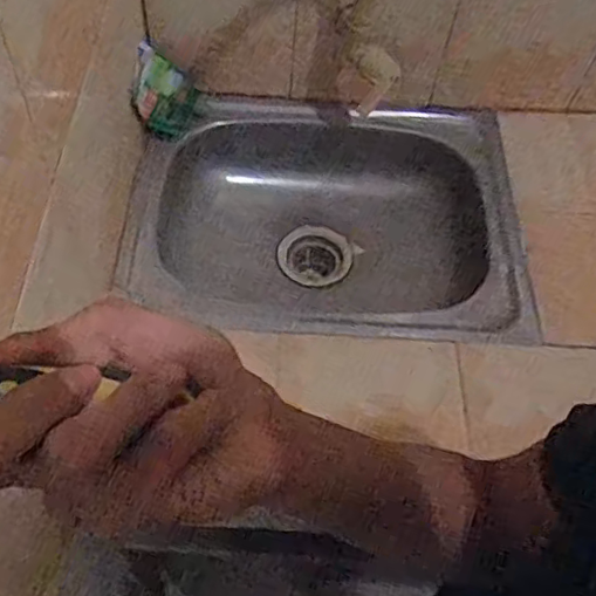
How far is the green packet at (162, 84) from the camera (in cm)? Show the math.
Endpoints: (136, 66), (199, 117)
Physical span ≈ 10.9 cm
Span in pixels = √((199 − 136)² + (117 − 66)²) = 81 px
Focal length ≈ 670 px
Depth = focal length × physical span / span in pixels = 670 × 10.9 / 81 = 90.2 cm
